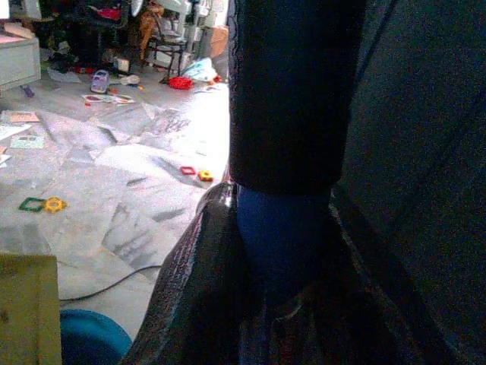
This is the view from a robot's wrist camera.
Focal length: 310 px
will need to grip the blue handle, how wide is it 1.6 centimetres
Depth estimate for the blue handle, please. 6.4 centimetres
